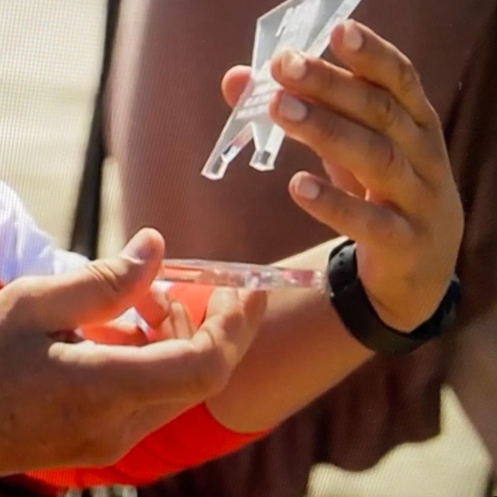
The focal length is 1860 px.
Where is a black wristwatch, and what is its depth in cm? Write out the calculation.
Location: (368, 316)
Edges: (329, 283), (439, 335)
Apparent size = sqrt((439 - 329)^2 + (335 - 283)^2) = 122 px
Actual size ≈ 6.3 cm
Distance = focal length * actual size / apparent size = 1860 * 6.3 / 122 = 96.0 cm
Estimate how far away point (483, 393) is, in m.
1.072
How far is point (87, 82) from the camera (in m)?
1.065
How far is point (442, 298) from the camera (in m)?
0.961
